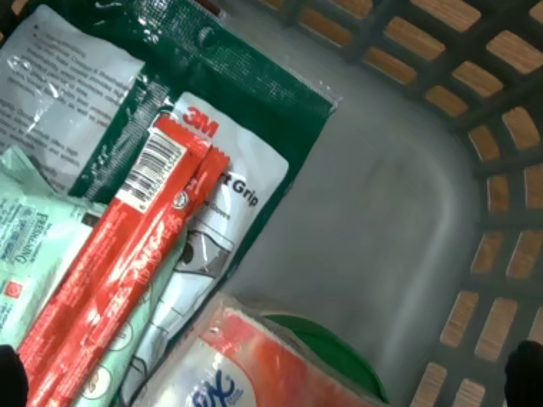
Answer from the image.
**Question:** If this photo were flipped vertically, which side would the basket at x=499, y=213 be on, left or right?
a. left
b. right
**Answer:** b

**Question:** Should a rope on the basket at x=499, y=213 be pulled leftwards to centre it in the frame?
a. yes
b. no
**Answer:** a

